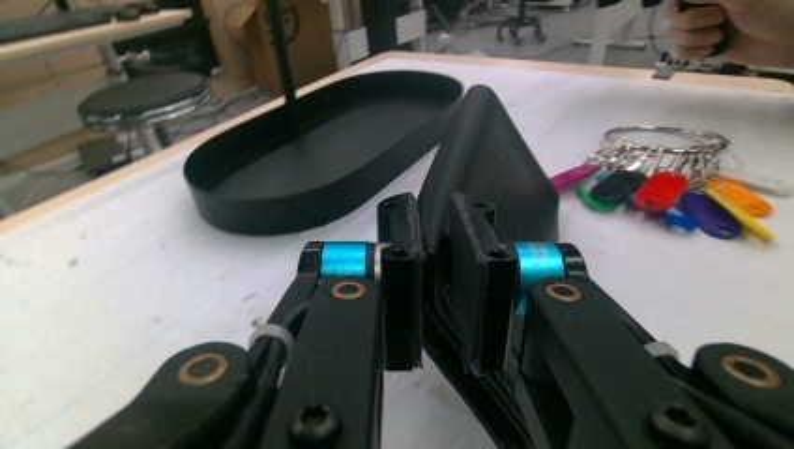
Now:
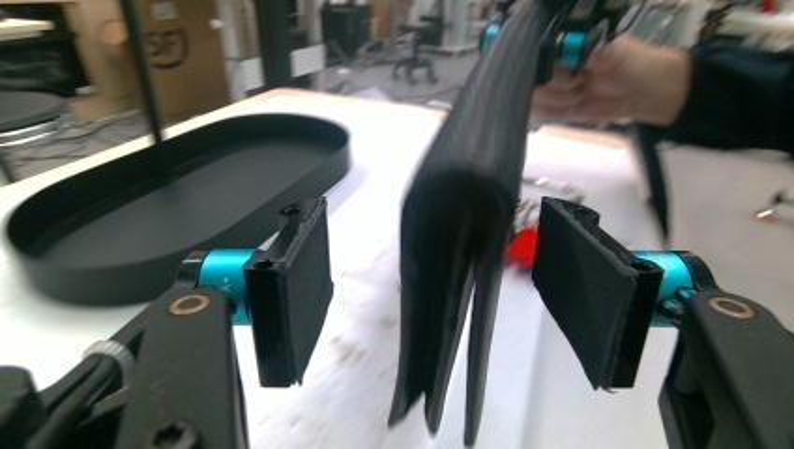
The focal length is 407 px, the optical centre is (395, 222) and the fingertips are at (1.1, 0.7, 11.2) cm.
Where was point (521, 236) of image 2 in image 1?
[653, 182]
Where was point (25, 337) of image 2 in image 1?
[204, 256]
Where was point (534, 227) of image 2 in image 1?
[669, 173]
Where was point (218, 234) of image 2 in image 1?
[343, 178]
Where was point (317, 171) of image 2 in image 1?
[430, 123]
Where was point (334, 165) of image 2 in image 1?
[449, 116]
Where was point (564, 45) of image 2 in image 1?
out of view
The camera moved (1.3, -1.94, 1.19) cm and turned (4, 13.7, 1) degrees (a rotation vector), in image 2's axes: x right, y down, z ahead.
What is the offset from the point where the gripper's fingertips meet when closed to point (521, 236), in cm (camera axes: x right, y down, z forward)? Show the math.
Match in image 1: (653, 182)
Lens distortion: small
Corrected for the turn = (653, 182) rotated by (-4, -13.7, -1) degrees = (531, 210)
Parallax in y = 210 - 236 = -26 px
Pixels from centre = 210 - 222 = -12 px
Depth = (focal length * move down - pixels from centre * move ahead) / parallax = (407 * (-1.94) - (-12) * 1.19) / (-26) = (-789.58 - (-14.28)) / (-26) = -775.3 / (-26) = 29.8 cm
Right of the camera = (x - centre x) * depth / focal length = (521 - 395) * 29.8 / 407 = 9.2 cm
Down from the camera = (y - centre y) * depth / focal length = (236 - 222) * 29.8 / 407 = 1.0 cm
From the fingertips = (right, down, depth) - fingertips = (9.2, 1.0, 29.8) - (1.1, 0.7, 11.2) = (8.1, 0.3, 18.6) cm
Would the fingertips close on that exact spot? no
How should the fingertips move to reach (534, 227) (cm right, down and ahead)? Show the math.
Match in image 1: (669, 173)
Lens distortion: small
Corrected for the turn = (669, 173) rotated by (-4, -13.7, -1) degrees = (544, 202)
Parallax in y = 202 - 227 = -25 px
Pixels from centre = 202 - 222 = -20 px
Depth = (focal length * move down - pixels from centre * move ahead) / parallax = (407 * (-1.94) - (-20) * 1.19) / (-25) = (-789.58 - (-23.8)) / (-25) = -765.78 / (-25) = 30.6 cm
Right of the camera = (x - centre x) * depth / focal length = (534 - 395) * 30.6 / 407 = 10.5 cm
Down from the camera = (y - centre y) * depth / focal length = (227 - 222) * 30.6 / 407 = 0.4 cm
From the fingertips = (right, down, depth) - fingertips = (10.5, 0.4, 30.6) - (1.1, 0.7, 11.2) = (9.4, -0.3, 19.4) cm
Would the fingertips close on that exact spot? no
